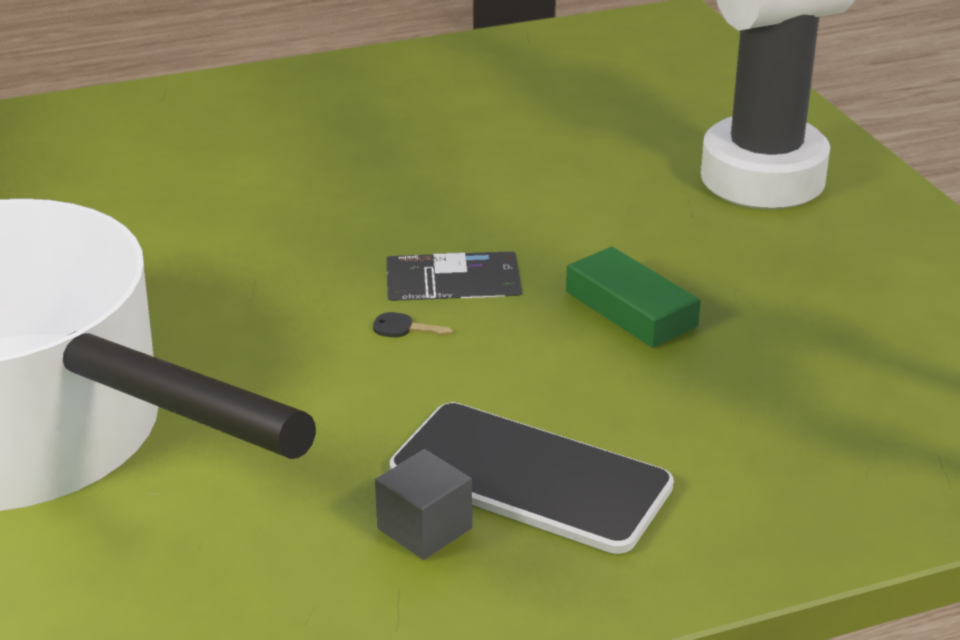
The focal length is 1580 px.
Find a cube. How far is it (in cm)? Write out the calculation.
Position in the image: (424, 503)
Edges: (399, 465), (450, 542)
Apparent size = √((450 − 399)² + (542 − 465)²) = 92 px
Real size ≈ 4.8 cm
Distance = focal length × real size ÷ apparent size = 1580 × 4.8 ÷ 92 = 82.4 cm
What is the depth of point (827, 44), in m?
3.418
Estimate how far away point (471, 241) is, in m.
1.067
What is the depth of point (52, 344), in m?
0.797
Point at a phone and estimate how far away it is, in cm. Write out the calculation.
Position in the image: (545, 477)
Edges: (414, 433), (653, 516)
Apparent size = √((653 − 414)² + (516 − 433)²) = 253 px
Real size ≈ 14.3 cm
Distance = focal length × real size ÷ apparent size = 1580 × 14.3 ÷ 253 = 89.3 cm
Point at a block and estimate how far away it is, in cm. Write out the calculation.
Position in the image: (633, 296)
Edges: (575, 262), (688, 330)
Apparent size = √((688 − 575)² + (330 − 262)²) = 132 px
Real size ≈ 8.5 cm
Distance = focal length × real size ÷ apparent size = 1580 × 8.5 ÷ 132 = 101.7 cm
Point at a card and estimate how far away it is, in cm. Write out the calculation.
Position in the image: (453, 276)
Edges: (387, 278), (518, 273)
Apparent size = √((518 − 387)² + (278 − 273)²) = 131 px
Real size ≈ 8.5 cm
Distance = focal length × real size ÷ apparent size = 1580 × 8.5 ÷ 131 = 102.5 cm
